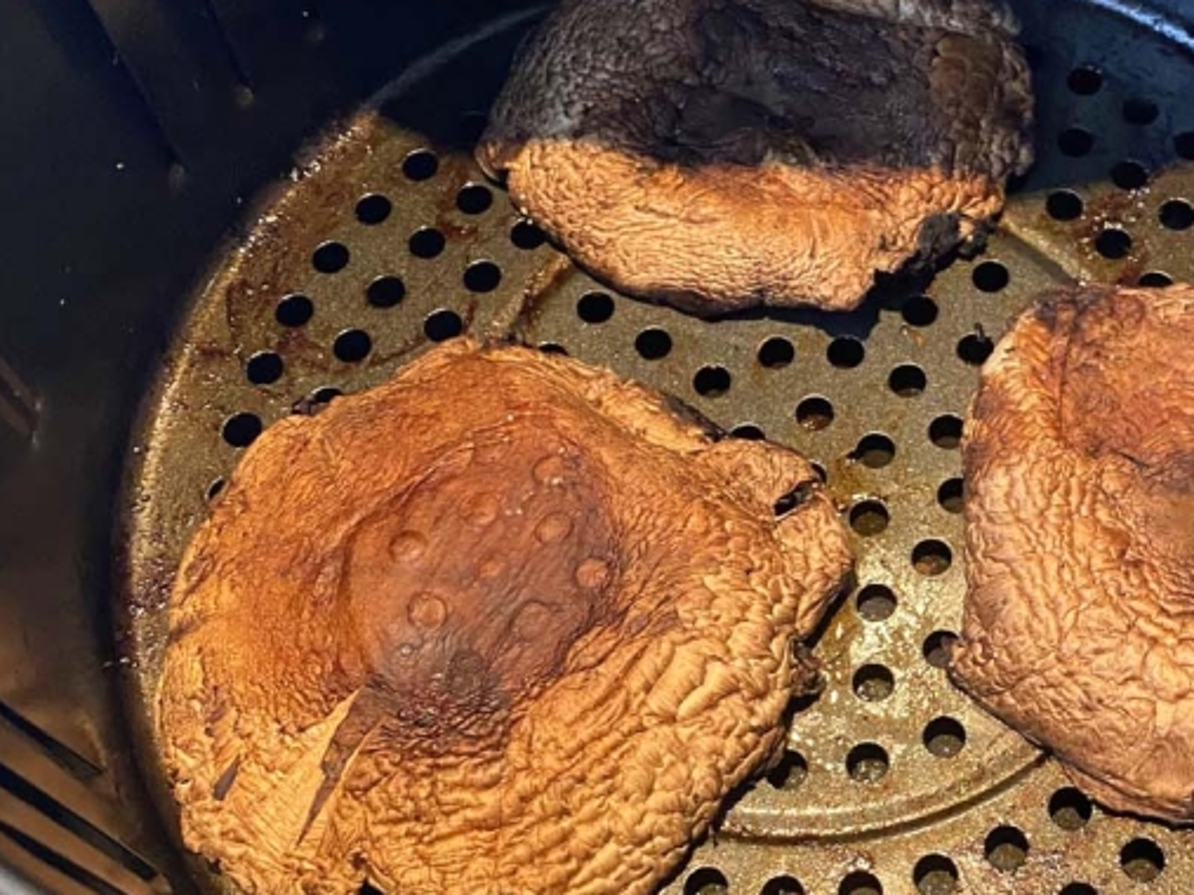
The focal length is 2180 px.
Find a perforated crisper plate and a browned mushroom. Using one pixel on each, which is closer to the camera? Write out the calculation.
Perforated crisper plate: at (881, 422), depth ≈ 34.3 cm
Browned mushroom: at (491, 648), depth ≈ 30.8 cm
Comparison: 30.8 < 34.3
Answer: browned mushroom
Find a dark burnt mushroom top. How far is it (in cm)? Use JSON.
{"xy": [764, 114], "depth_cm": 35.5}
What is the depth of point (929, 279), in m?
0.35
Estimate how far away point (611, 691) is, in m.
0.31
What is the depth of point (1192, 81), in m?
0.37
